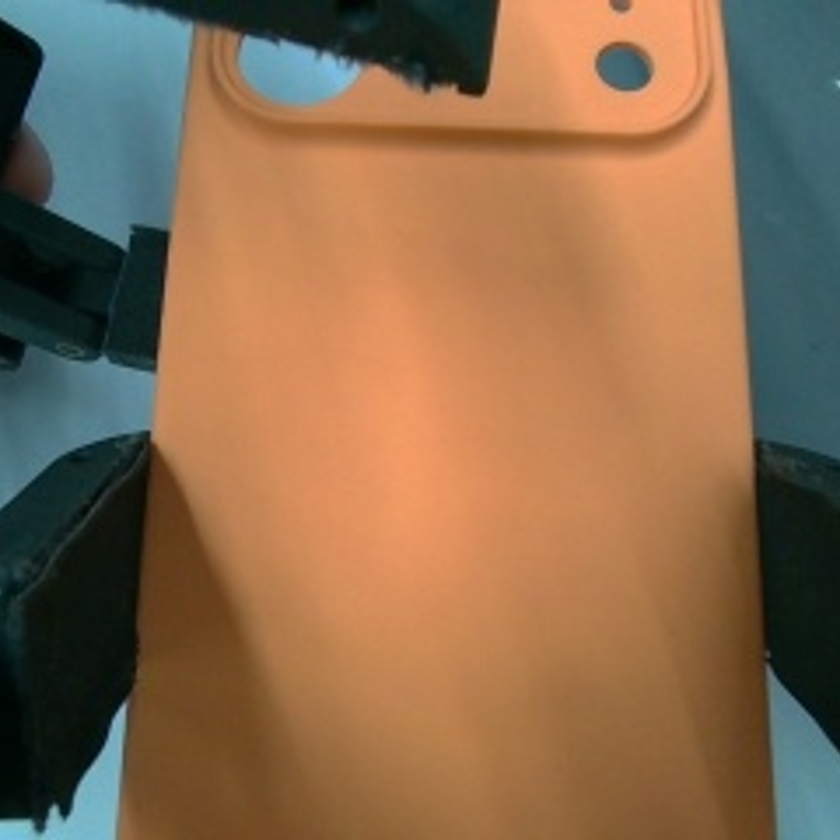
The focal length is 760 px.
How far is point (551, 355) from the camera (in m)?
0.089
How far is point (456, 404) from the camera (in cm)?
8.9
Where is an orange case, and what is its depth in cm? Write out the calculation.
Position in the image: (449, 621)
Endpoints: (159, 419), (747, 419)
Apparent size = 747 - 159 = 588 px
True size ≈ 6.9 cm
Depth = focal length · true size / apparent size = 760 · 6.9 / 588 = 8.9 cm
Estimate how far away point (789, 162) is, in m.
0.178
